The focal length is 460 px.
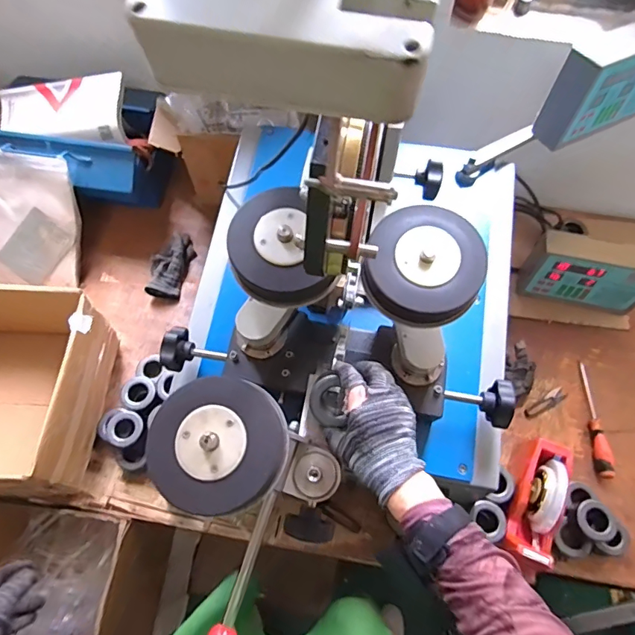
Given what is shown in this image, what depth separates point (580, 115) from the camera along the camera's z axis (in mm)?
704

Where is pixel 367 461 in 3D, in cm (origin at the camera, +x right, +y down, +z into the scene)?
(5.0, 14.6, 46.8)

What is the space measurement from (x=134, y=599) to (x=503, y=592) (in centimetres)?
75.1

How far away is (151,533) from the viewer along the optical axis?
883 millimetres

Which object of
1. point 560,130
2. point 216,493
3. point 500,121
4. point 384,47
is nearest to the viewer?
point 384,47

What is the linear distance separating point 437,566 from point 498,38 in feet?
2.735

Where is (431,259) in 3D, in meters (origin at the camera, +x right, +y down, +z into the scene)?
(0.125, -0.063, 0.503)

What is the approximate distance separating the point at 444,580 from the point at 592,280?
2.319 feet

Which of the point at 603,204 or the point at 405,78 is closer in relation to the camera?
the point at 405,78

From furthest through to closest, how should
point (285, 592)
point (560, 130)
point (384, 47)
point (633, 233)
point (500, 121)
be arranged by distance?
point (285, 592) → point (633, 233) → point (500, 121) → point (560, 130) → point (384, 47)

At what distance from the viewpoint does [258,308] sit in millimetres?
596

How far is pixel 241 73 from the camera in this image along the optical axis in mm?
186

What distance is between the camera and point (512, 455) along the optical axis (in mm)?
833

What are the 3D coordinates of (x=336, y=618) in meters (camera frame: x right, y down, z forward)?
(0.031, 0.492, 0.751)

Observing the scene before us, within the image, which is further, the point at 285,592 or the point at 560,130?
the point at 285,592

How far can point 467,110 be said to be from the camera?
883 mm

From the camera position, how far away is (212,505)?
0.439 meters

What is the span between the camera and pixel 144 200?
0.976 metres

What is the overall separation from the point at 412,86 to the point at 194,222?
97.2cm

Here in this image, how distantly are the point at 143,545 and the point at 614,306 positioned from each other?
41.03 inches

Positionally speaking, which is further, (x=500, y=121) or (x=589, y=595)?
(x=589, y=595)

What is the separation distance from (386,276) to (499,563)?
292 mm

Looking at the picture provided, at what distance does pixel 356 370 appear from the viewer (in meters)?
0.503
